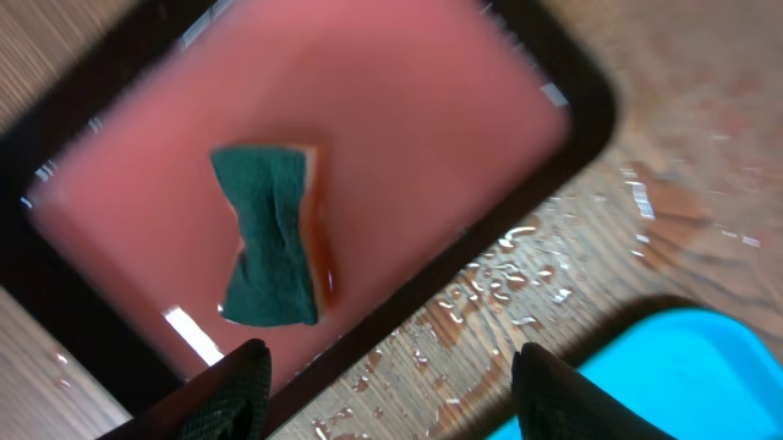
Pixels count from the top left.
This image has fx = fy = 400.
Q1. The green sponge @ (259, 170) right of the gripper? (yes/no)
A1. no

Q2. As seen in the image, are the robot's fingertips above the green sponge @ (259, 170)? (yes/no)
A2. no

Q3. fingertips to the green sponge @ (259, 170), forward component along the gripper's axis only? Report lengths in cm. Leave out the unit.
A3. 10

